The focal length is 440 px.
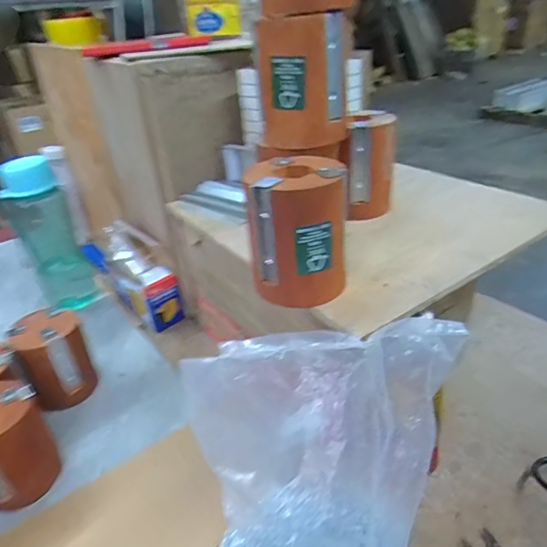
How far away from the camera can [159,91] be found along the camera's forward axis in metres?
0.518

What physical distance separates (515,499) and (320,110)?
0.401 m

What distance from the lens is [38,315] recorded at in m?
0.522

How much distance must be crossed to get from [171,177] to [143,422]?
0.989ft

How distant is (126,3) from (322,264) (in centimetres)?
54.4

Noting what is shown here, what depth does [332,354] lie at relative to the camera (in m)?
0.300

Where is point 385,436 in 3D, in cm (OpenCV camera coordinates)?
(8.1, 11.8, 31.7)

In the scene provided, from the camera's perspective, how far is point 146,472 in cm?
45.4

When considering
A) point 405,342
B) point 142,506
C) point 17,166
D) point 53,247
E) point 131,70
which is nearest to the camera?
point 405,342

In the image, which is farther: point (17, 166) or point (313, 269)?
point (17, 166)

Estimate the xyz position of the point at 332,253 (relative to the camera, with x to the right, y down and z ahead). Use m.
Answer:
(0.046, -0.015, 0.338)

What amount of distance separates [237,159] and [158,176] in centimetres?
10.5

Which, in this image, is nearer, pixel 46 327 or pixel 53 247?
pixel 46 327

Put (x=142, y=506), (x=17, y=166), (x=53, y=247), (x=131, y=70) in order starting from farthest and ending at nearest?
1. (x=53, y=247)
2. (x=17, y=166)
3. (x=131, y=70)
4. (x=142, y=506)

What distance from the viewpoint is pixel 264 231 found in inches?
13.09

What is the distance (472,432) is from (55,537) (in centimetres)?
43.1

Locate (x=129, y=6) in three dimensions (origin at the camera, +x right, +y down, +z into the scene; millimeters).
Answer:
(-209, -385, 638)

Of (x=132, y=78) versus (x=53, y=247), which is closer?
(x=132, y=78)

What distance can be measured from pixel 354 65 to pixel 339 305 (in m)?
0.342

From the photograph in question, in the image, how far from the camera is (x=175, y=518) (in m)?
0.438

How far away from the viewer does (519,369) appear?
543mm

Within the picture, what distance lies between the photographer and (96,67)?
0.580 metres

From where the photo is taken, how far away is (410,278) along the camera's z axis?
378mm
